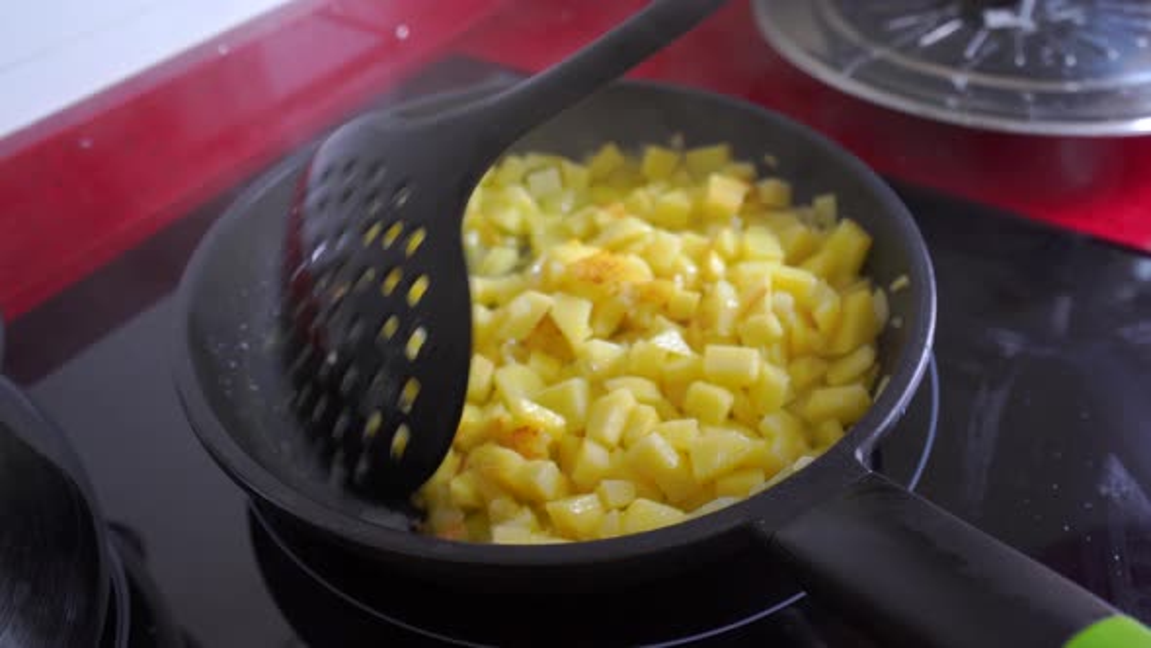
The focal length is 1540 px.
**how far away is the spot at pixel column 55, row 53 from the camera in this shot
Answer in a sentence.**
In camera coordinates, the spot at pixel column 55, row 53 has a depth of 0.673 meters.

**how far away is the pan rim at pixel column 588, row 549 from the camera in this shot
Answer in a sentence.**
In camera coordinates, the pan rim at pixel column 588, row 549 has a depth of 0.456 meters.

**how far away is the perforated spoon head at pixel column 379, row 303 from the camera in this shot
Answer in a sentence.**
In camera coordinates, the perforated spoon head at pixel column 379, row 303 has a depth of 0.538 meters.

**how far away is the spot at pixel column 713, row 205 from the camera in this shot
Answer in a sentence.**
In camera coordinates, the spot at pixel column 713, row 205 has a depth of 0.667 meters.

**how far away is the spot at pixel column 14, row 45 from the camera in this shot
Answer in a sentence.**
In camera coordinates, the spot at pixel column 14, row 45 has a depth of 0.648 meters.

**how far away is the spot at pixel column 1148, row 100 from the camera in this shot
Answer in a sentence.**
In camera coordinates, the spot at pixel column 1148, row 100 has a depth of 0.678 meters.

